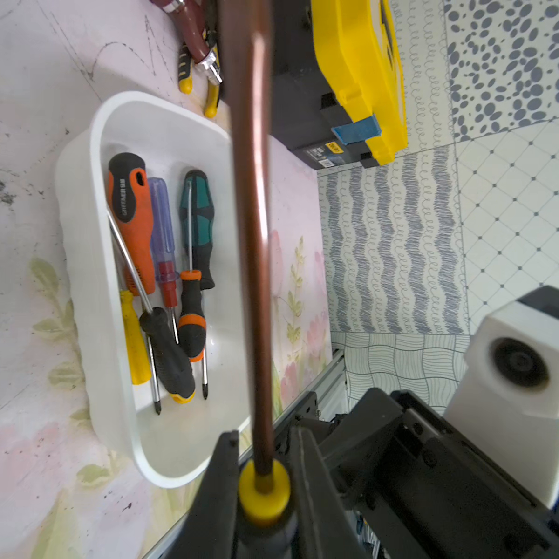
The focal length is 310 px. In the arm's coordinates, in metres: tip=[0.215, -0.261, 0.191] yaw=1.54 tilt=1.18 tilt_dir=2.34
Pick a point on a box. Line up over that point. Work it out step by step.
Box: pixel (74, 203)
Where the gripper would land: (2, 406)
Offset right in the image ~ 0.003 m
Offset up in the image ~ 0.111 m
Image right, in the arm's axes = (cos(yaw), sin(yaw)) = (cos(1.54), sin(1.54)) = (0.031, 1.000)
Image up, in the arm's axes = (-sin(yaw), cos(yaw)) = (-1.000, 0.031)
Move = offset right * image right + offset up * image up = 0.003 * (0.031, 1.000) + 0.111 * (-1.000, 0.031) = (-0.111, 0.006) m
Target = tip + move = (0.215, -0.261) + (-0.111, 0.006) = (0.104, -0.255) m
Length of the move = sqrt((-0.111)**2 + 0.006**2) = 0.111 m
Already lined up (within 0.02 m)? 0.111 >= 0.02, so no
